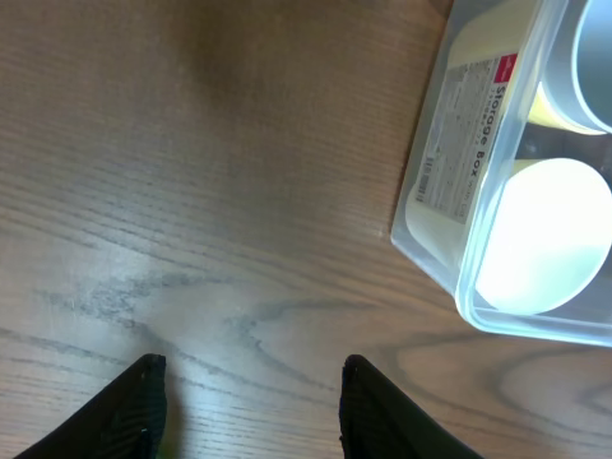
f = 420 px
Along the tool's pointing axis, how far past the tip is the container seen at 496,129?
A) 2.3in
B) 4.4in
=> B
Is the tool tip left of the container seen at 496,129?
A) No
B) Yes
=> B
